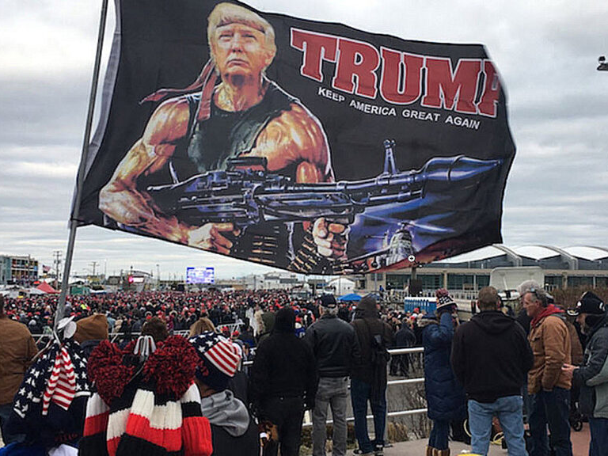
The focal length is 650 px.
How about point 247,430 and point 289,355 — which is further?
point 289,355

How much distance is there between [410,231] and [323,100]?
1458mm

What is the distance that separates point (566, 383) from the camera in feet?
20.0

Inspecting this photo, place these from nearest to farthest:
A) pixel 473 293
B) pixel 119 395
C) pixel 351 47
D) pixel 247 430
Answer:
1. pixel 119 395
2. pixel 247 430
3. pixel 351 47
4. pixel 473 293

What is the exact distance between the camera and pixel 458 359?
5.51 meters

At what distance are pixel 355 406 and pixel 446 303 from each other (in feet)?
5.19

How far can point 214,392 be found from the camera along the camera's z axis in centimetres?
340

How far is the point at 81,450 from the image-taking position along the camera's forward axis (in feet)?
10.2

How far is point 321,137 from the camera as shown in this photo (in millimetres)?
5669

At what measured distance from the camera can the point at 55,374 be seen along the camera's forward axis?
11.9 feet

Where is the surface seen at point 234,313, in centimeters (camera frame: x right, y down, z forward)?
(-283, 350, 2635)

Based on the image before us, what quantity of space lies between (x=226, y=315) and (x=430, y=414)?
18046 mm

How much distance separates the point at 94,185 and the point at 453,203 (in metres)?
3.36

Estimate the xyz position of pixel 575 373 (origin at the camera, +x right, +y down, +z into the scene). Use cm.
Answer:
(241, 129, 572)

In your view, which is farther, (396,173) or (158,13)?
(396,173)

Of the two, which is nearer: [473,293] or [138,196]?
[138,196]

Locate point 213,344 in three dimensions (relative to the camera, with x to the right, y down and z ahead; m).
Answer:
(-0.47, 0.60, 3.34)

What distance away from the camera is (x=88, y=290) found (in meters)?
79.7

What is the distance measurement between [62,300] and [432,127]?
3.68 meters

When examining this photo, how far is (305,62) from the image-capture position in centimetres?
569

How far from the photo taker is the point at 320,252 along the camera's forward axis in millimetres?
5696

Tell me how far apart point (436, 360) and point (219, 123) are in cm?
333

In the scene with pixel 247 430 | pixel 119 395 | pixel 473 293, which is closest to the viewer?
pixel 119 395
